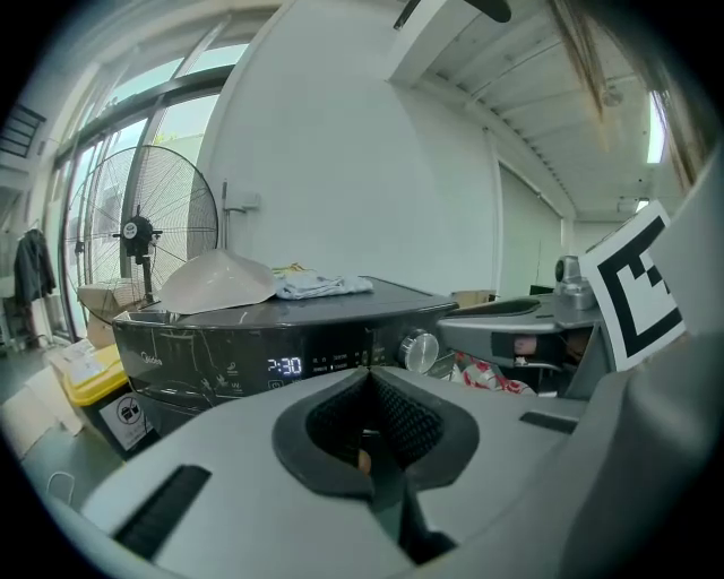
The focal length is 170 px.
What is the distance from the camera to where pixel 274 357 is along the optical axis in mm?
172

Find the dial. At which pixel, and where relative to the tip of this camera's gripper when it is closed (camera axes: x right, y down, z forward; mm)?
(419, 351), offset (68, 35, 113)

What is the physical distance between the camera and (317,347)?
18.8 cm

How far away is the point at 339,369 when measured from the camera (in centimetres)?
19.9

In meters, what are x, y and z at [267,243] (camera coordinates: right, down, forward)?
(-0.488, -0.222, 0.782)

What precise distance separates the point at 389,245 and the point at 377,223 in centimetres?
15.5

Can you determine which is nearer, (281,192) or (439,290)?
(281,192)

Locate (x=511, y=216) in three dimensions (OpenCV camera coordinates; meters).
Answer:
(1.790, -0.865, 1.606)

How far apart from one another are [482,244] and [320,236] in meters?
1.37

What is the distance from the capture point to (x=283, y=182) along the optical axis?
75.1cm

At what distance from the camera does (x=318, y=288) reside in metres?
0.31

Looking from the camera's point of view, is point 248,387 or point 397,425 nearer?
point 397,425

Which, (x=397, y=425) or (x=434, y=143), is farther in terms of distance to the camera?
(x=434, y=143)

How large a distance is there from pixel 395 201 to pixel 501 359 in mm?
1057

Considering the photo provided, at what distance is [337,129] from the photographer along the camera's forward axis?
0.78 m

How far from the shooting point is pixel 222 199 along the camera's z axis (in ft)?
2.11

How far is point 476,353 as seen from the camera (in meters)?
0.11

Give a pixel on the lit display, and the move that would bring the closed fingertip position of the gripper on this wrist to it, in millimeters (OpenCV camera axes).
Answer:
(285, 365), offset (-99, 37, 67)

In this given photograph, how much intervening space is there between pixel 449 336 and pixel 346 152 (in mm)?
1087
